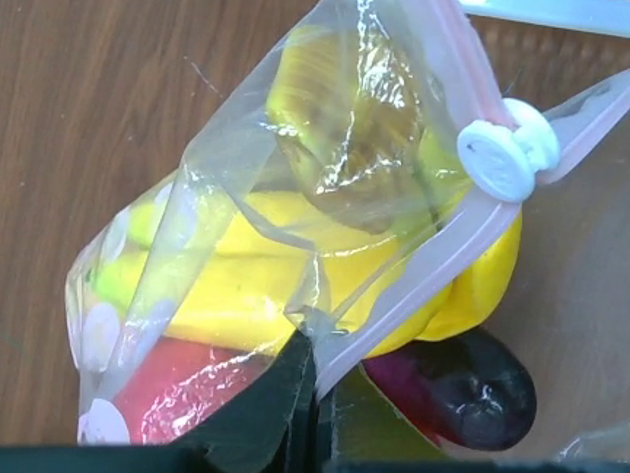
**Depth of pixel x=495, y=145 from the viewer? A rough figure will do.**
0.11 m

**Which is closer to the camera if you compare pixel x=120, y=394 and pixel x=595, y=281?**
Pixel x=120, y=394

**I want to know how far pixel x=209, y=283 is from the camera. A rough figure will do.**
0.17 m

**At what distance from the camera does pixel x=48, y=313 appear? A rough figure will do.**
0.42 m

